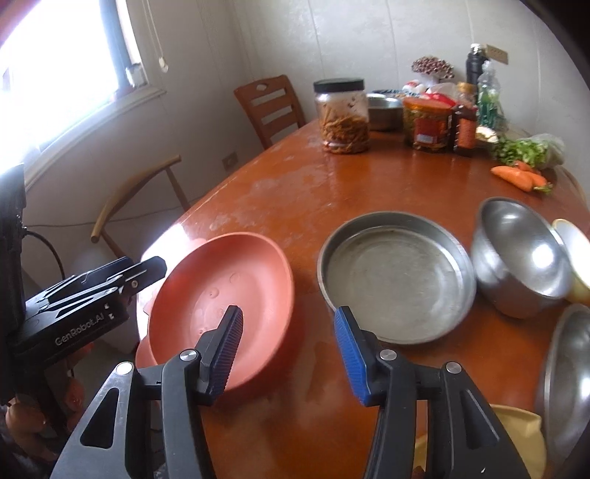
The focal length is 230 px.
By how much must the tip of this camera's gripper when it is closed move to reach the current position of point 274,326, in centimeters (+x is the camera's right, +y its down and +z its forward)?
(-1.3, 1.9, 3.6)

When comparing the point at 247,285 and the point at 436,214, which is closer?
the point at 247,285

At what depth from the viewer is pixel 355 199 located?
28.2 centimetres

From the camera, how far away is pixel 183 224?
1.063 ft

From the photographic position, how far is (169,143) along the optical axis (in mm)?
853

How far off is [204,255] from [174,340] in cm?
9.2

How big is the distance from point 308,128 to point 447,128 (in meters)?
0.35

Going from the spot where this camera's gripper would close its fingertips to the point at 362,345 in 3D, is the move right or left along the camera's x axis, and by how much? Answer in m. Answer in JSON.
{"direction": "right", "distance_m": 0.027}

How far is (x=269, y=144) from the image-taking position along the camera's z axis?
3.402 ft

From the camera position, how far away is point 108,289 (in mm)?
96

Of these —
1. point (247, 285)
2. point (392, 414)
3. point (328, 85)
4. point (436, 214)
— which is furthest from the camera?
point (328, 85)

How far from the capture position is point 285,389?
0.14 meters

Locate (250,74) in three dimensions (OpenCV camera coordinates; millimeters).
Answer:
(-253, -1108, 1088)

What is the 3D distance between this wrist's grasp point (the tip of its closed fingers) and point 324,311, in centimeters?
6.1

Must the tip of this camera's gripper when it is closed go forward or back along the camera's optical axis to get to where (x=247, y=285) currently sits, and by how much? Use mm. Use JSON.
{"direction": "forward", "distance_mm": 83}

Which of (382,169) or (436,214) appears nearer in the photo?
(436,214)

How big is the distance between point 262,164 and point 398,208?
270mm

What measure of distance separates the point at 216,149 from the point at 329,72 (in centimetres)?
75.0

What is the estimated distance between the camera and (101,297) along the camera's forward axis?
0.09 m

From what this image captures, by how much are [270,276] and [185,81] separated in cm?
113.3

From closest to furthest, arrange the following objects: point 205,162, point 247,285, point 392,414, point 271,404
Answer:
1. point 392,414
2. point 271,404
3. point 247,285
4. point 205,162

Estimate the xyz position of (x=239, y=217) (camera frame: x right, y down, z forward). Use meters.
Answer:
(-0.070, -0.047, 0.301)

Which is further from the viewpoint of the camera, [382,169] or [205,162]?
[205,162]

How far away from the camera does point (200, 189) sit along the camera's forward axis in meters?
1.10

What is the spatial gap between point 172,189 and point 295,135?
68.8 centimetres

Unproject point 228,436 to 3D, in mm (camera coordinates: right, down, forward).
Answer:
(-46, 135, 122)

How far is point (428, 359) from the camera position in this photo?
13.4 cm
